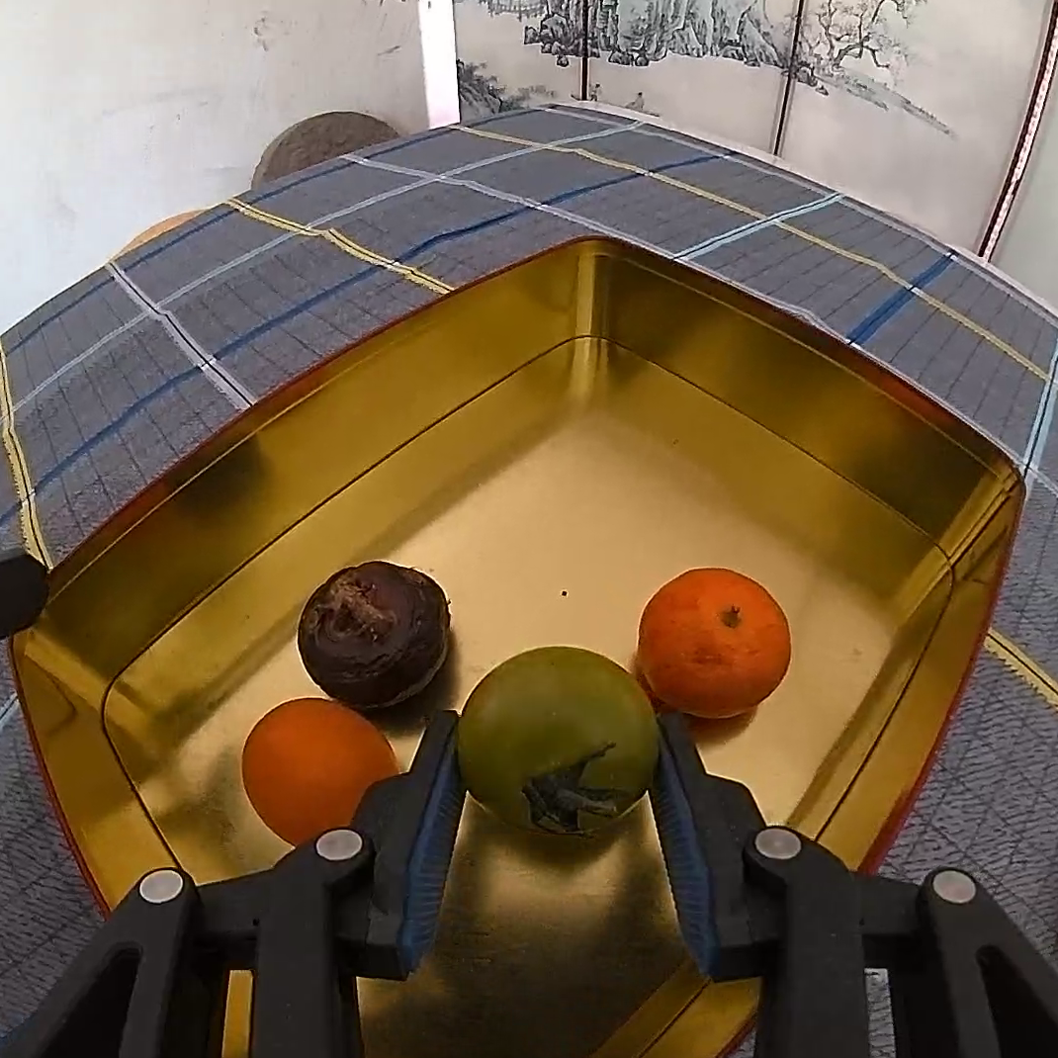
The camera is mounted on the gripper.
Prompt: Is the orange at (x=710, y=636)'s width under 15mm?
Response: no

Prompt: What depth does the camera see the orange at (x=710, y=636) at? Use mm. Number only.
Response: 133

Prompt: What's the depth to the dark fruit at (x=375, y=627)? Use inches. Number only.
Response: 5.3

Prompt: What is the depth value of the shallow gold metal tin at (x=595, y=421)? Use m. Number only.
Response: 0.209

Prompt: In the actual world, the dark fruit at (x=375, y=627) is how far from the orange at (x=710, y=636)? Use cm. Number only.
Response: 7.6

